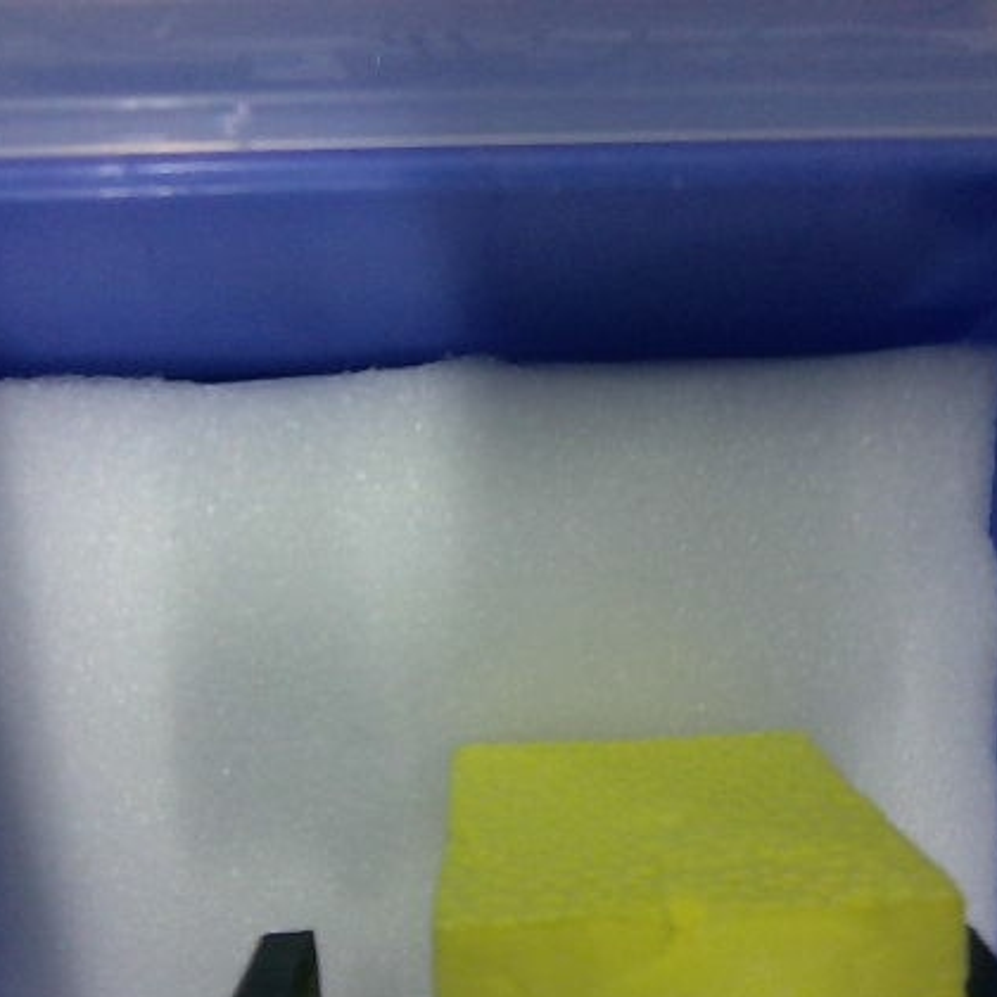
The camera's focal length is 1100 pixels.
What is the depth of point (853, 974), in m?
0.12
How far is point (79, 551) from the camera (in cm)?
16.6
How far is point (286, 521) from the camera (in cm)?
17.0
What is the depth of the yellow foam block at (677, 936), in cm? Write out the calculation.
Actual size ≈ 6.1 cm
Opposite edges: (435, 936), (967, 936)
Size in the image = 967 − 435 = 532 px
Depth = focal length × actual size ÷ size in the image = 1100 × 6.1 ÷ 532 = 12.6 cm
